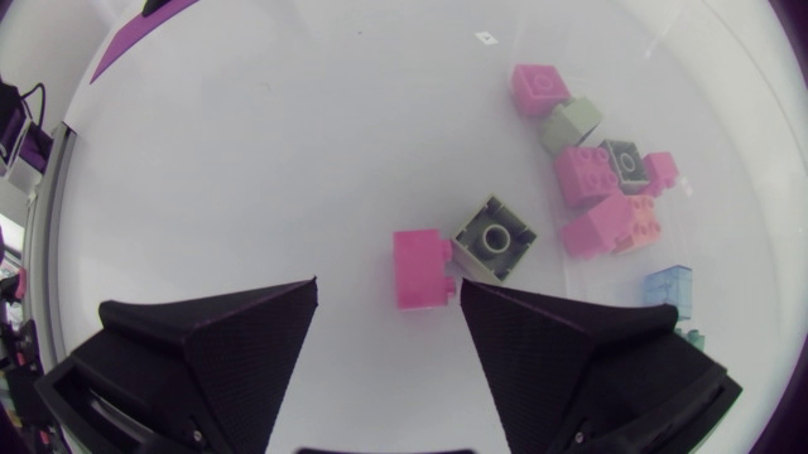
So how long's the pink brick @ (422, 251)? Answer in a sentence.
Answer: I'd put the pink brick @ (422, 251) at 3.0 cm.
Not the length, the width: how wide is the pink brick @ (422, 251)? Tell me briefly.
Answer: Close to 1.9 cm.
Say the depth of the pink brick @ (422, 251). Tell me briefly.
Answer: Looks like 11.2 cm.
